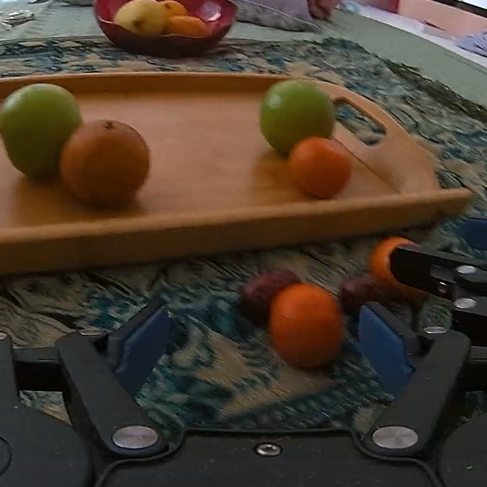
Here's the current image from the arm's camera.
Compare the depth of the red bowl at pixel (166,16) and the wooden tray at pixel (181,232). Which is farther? the red bowl
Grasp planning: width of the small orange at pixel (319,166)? 4.2 cm
